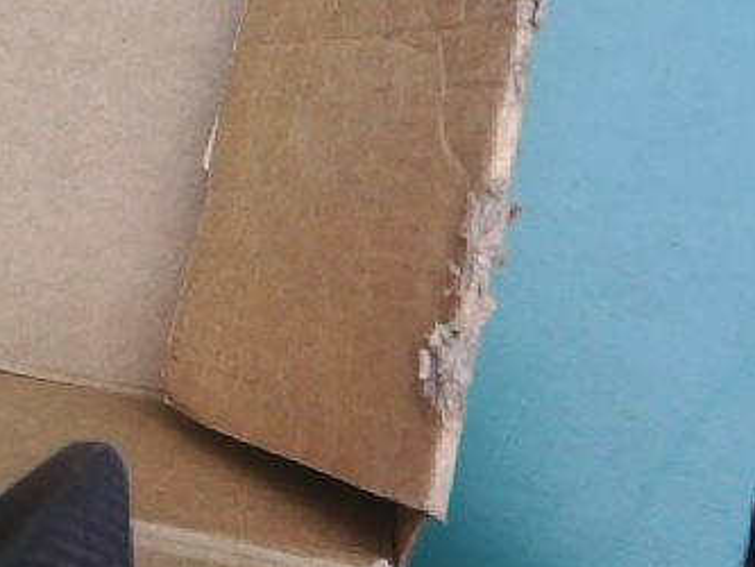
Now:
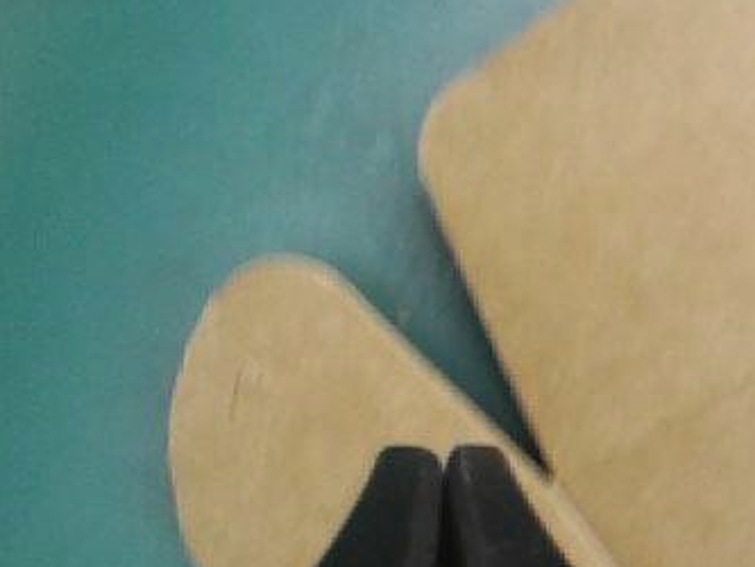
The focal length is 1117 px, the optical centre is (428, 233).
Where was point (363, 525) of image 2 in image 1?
on the gripper
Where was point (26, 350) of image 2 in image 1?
out of view
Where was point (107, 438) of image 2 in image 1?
out of view
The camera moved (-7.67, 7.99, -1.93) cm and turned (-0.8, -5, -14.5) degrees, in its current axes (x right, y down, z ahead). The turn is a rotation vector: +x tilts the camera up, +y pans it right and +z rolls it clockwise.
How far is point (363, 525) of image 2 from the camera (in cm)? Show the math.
In image 1: it moves with the camera, so can't triangulate
Estimated depth ≈ 9.9 cm
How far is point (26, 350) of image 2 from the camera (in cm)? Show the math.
In image 1: out of view, so can't triangulate
Estimated depth ≈ 32.2 cm
